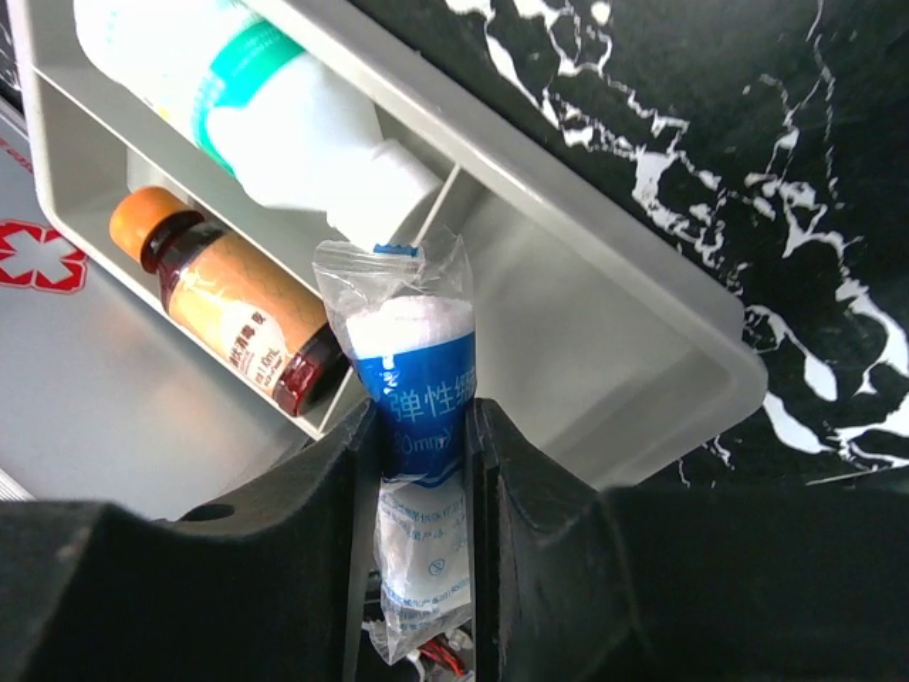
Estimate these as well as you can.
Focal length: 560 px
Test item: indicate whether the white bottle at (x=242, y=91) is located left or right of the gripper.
left
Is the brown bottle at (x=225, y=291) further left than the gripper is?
yes
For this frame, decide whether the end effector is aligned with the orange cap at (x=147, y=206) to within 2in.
no
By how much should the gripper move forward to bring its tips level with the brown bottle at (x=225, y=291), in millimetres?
53mm
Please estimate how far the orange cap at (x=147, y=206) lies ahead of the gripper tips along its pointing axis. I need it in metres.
0.086m
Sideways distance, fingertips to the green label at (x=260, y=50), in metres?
0.038m left
